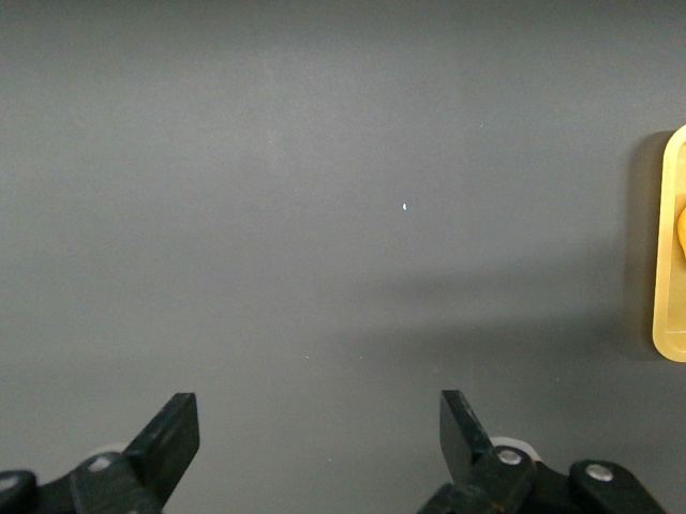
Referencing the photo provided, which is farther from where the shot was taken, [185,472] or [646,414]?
[185,472]

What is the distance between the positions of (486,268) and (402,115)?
0.660ft

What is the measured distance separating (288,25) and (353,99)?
107 mm

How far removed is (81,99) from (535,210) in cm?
54.3

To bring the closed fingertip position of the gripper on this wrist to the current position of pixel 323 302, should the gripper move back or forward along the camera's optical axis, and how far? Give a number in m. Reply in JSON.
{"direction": "forward", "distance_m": 0.343}

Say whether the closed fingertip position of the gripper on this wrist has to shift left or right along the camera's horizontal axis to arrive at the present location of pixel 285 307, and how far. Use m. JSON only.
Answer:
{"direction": "left", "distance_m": 0.064}

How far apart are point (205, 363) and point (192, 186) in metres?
0.22

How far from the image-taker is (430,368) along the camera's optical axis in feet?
1.69

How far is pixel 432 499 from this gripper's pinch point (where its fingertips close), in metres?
0.09

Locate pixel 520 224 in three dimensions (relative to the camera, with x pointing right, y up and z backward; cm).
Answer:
(20.0, 4.3, -47.7)

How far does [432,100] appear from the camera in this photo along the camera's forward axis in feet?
1.51

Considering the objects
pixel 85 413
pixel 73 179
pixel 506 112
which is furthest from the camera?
pixel 85 413

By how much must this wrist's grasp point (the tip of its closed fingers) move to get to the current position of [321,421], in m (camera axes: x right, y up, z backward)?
(-0.022, -0.144, -0.371)

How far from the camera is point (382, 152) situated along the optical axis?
473 mm

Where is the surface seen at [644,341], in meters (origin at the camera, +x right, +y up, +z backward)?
(0.356, -0.095, -0.491)

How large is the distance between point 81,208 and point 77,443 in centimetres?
32.4

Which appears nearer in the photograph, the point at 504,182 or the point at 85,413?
the point at 504,182

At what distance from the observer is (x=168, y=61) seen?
0.47m

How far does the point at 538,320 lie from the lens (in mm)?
495

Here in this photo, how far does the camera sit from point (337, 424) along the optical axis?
53.5 centimetres

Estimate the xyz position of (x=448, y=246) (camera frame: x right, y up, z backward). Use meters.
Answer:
(0.120, 0.017, -0.487)

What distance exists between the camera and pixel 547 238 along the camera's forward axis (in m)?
0.48

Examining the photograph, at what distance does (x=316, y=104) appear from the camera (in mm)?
468

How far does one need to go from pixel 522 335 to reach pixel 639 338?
0.14 metres

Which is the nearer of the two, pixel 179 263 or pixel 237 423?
pixel 179 263

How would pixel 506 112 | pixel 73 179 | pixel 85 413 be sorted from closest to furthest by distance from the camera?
pixel 506 112 < pixel 73 179 < pixel 85 413

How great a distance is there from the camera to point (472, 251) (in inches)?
19.12
